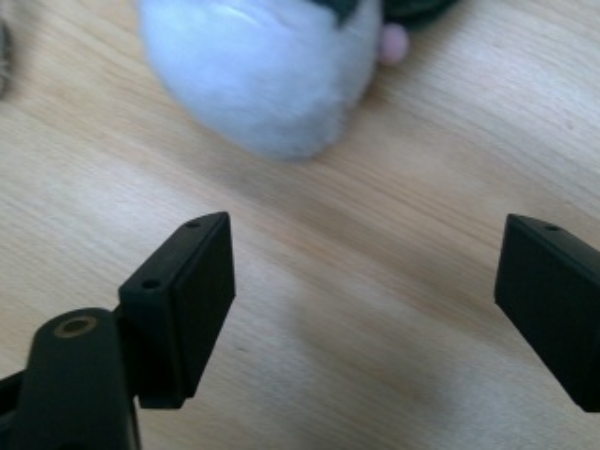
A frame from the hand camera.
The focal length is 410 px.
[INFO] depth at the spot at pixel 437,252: 12 centimeters
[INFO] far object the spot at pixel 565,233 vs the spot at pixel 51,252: the spot at pixel 51,252
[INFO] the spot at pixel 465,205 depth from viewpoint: 12 centimeters
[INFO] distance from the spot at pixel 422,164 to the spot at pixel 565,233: 5 centimeters
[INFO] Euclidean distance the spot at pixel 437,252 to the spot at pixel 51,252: 13 centimeters
